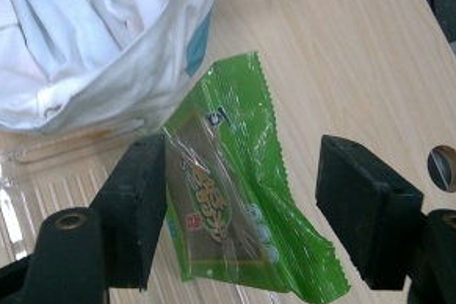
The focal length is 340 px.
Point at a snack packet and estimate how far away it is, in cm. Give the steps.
Position in the image: (237, 187)
Opposite edges: (189, 91), (270, 290)
Size in pixels = √((270 - 189)² + (290 - 91)²) = 215 px
Physical size ≈ 10.5 cm
Depth = focal length · physical size / size in pixels = 340 · 10.5 / 215 = 16.6 cm
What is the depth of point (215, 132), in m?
0.160
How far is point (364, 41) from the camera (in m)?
0.359
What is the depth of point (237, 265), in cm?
18.6
